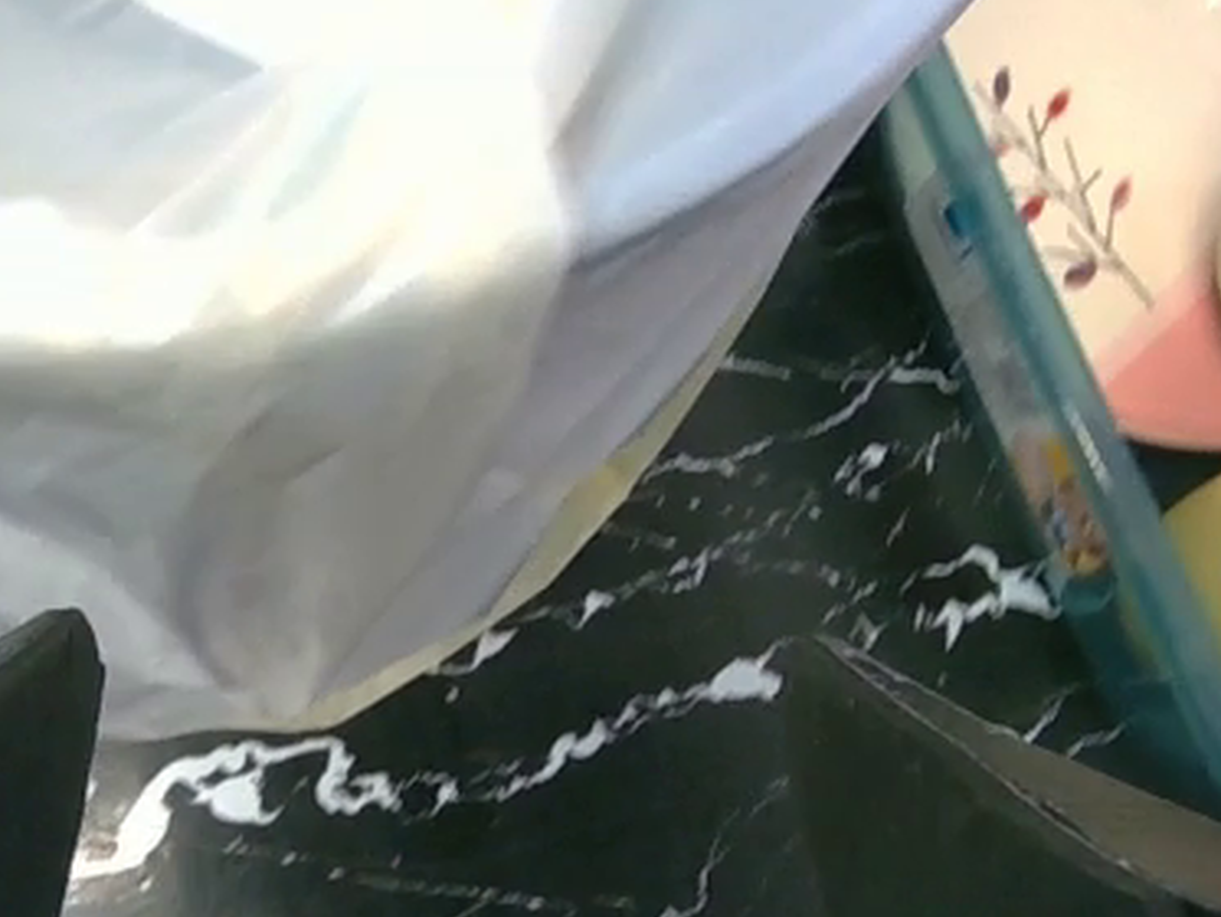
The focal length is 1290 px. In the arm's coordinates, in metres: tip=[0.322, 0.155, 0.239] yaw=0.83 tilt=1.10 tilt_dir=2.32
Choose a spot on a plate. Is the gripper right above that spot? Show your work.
Plate: at (1170, 11)
Where the gripper would land: (311, 738)
Error right in the image ≈ 0.288 m
Error up in the image ≈ 0.246 m
Image right, in the arm's axes = (cos(yaw), sin(yaw)) = (cos(0.83), sin(0.83)) = (0.675, 0.738)
Image up, in the arm's axes = (-sin(yaw), cos(yaw)) = (-0.738, 0.675)
Move = error right × image right + error up × image up = 0.288 × (0.675, 0.738) + 0.246 × (-0.738, 0.675) = (0.013, 0.379) m
Target = tip + move = (0.322, 0.155) + (0.013, 0.379) = (0.335, 0.534) m
Length of the move = √(0.013² + 0.379²) = 0.379 m
Lined up (within 0.02 m)? 0.379 ≥ 0.02, so no
